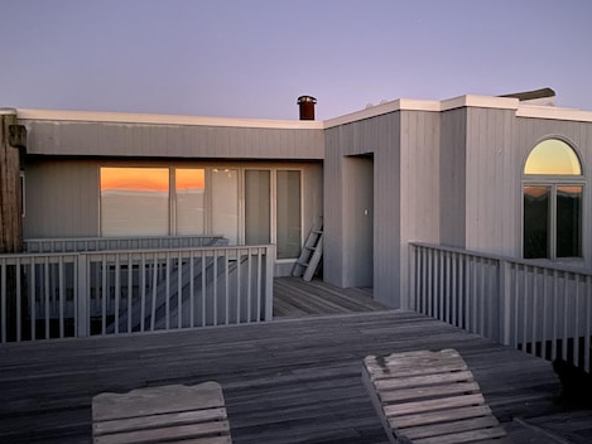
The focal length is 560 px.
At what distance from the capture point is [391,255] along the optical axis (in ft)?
24.6

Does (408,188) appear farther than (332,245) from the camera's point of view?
No

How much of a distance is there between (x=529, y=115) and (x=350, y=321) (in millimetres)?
3628

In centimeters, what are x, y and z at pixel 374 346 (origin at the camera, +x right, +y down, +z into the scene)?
(78, 124, 557)

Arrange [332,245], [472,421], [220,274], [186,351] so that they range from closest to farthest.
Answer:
[472,421], [186,351], [220,274], [332,245]

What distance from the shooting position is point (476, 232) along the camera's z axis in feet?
22.0

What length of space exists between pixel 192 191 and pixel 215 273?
4.12 metres

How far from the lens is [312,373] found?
4.79 metres

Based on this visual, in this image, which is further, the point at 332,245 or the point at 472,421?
the point at 332,245

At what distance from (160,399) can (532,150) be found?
6.36 m

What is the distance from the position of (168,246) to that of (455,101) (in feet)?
18.2

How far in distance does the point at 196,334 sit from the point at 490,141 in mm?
4145

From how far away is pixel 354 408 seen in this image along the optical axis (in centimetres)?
402

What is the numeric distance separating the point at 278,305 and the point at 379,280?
147 cm

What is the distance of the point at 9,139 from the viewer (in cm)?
706

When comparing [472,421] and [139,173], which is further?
[139,173]

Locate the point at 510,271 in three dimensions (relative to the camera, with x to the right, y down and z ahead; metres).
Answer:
(2.19, 0.51, 5.58)

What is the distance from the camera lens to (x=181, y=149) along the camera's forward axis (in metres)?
9.14

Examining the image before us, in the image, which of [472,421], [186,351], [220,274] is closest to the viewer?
[472,421]

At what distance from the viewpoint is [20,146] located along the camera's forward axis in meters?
7.45

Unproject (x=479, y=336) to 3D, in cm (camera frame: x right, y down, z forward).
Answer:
(197, 123, 594)

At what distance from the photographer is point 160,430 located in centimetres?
241

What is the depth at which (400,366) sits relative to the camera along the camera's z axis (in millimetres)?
2937
